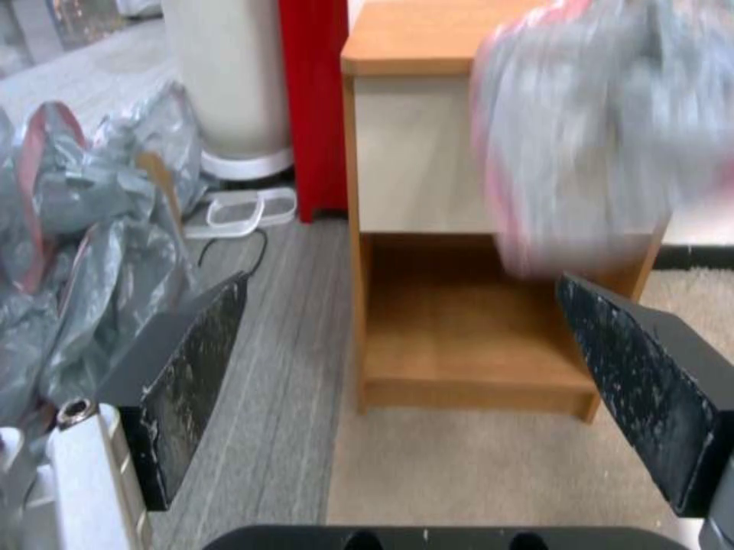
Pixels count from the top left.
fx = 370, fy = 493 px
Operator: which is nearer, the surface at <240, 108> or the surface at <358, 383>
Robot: the surface at <358, 383>
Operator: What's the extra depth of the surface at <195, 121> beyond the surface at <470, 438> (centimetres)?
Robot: about 44.0 cm
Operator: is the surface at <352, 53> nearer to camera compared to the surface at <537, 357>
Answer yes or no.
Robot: yes
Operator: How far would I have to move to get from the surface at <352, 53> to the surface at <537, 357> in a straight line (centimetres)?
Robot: about 46.9 cm
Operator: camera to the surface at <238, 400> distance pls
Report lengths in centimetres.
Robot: about 66.8 cm
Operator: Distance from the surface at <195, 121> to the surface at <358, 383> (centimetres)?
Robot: about 78.9 cm
